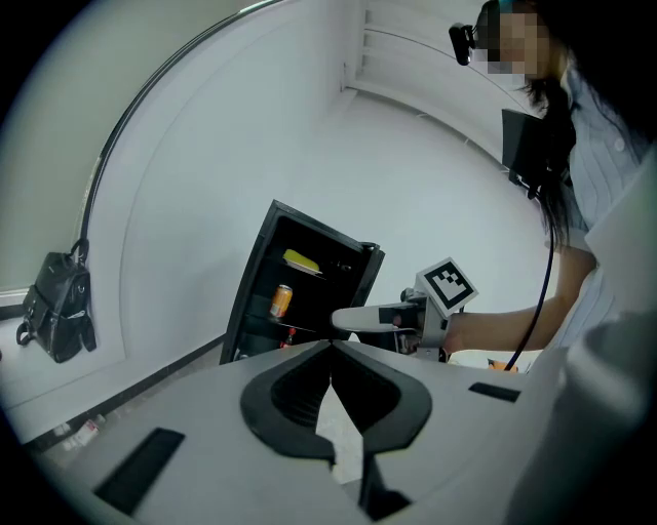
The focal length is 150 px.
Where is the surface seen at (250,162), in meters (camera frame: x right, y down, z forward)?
(-0.408, -0.524, 0.675)

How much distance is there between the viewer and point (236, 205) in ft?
2.368

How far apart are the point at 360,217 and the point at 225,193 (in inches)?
36.28

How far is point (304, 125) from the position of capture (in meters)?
0.937

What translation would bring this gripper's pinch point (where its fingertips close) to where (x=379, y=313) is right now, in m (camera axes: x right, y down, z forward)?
(0.052, 0.007, 0.065)

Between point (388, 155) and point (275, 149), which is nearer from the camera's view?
point (275, 149)

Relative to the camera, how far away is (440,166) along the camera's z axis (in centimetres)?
114.3

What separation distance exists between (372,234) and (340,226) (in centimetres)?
25.5

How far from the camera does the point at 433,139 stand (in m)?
1.149

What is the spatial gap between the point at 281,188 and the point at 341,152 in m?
0.628

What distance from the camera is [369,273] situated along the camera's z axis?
527mm

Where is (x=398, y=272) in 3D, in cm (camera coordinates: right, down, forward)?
(54.7, 7.5, 116.0)

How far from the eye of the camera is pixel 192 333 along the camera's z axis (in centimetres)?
68.7

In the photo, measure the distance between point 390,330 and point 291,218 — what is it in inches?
15.70

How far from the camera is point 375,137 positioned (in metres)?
1.166

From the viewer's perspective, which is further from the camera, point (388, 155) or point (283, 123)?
point (388, 155)

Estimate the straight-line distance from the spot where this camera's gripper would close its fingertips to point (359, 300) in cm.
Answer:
43.8

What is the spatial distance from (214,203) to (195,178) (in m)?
0.149

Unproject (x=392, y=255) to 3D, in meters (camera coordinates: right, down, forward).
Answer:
(0.495, -0.055, 1.163)

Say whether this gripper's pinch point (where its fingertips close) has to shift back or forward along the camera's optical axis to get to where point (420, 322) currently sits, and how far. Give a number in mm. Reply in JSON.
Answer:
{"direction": "forward", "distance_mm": 56}

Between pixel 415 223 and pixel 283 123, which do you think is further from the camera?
pixel 415 223

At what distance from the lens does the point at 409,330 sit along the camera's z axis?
0.559ft

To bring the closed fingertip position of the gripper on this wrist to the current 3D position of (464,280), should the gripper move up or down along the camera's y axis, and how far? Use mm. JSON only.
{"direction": "up", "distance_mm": 30}

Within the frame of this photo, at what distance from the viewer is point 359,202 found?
116.9cm

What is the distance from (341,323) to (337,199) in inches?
45.38
